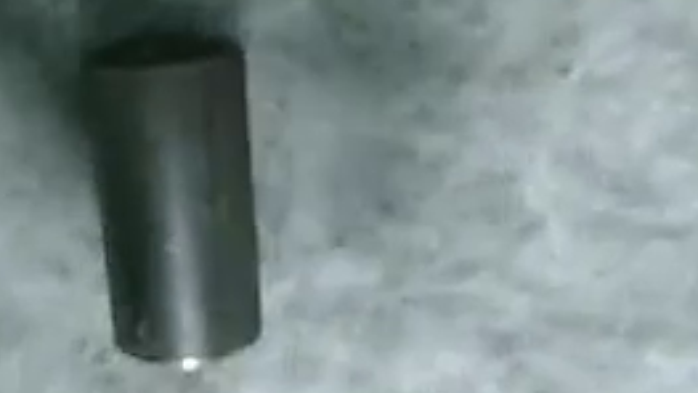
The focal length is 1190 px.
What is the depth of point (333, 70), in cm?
14.2
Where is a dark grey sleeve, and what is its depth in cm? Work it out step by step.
Pixel: (179, 203)
Endpoints: (160, 34), (183, 363)
Apparent size = √((183 − 160)² + (363 − 34)²) = 330 px
Physical size ≈ 3.9 cm
Depth = focal length × physical size ÷ apparent size = 1190 × 3.9 ÷ 330 = 14.1 cm
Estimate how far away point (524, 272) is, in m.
0.15
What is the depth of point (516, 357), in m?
0.15
